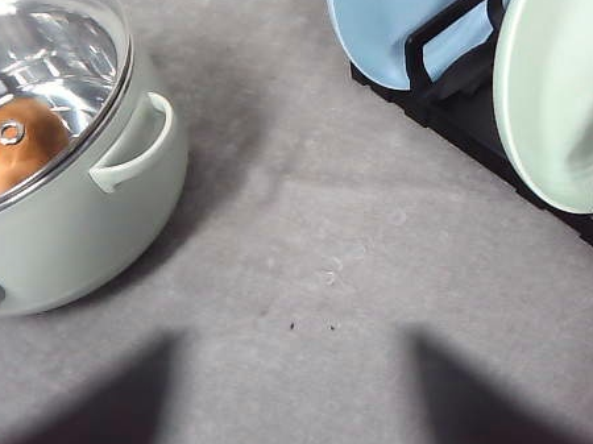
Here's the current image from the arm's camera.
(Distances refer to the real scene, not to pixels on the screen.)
distance the spot at (0, 418) to the spot at (571, 361) = 39.0 cm
distance the spot at (556, 202) to the spot at (156, 82) = 28.8 cm
distance the spot at (386, 137) to the spot at (332, 169) = 5.5 cm
the spot at (0, 418) distance from viewpoint = 42.7 cm
larger camera distance the spot at (40, 410) or the spot at (332, 169) = the spot at (332, 169)
further back: the spot at (386, 137) or the spot at (156, 82) = the spot at (386, 137)
depth of the spot at (556, 202) = 39.2 cm
